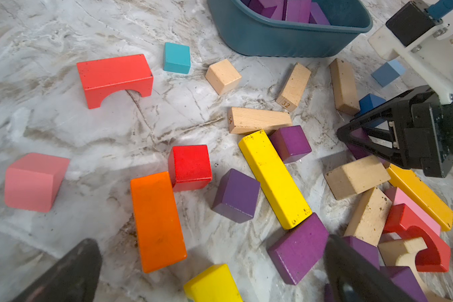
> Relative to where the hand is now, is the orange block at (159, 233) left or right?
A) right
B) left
B)
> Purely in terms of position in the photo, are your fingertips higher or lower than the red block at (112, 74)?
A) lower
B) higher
A)
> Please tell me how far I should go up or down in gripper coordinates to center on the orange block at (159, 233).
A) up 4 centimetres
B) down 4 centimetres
B)
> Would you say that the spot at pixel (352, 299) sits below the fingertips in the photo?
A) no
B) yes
B)
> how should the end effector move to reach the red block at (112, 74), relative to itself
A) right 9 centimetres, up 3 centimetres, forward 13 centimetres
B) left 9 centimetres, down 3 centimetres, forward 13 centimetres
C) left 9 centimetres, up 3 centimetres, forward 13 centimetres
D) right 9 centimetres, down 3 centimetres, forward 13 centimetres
C)
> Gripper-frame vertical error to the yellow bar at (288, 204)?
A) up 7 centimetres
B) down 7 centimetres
B)
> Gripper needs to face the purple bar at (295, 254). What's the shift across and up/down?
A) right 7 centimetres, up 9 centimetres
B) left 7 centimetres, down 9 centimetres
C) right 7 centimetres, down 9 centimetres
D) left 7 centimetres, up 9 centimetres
C)
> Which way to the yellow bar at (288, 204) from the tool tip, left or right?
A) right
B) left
A)
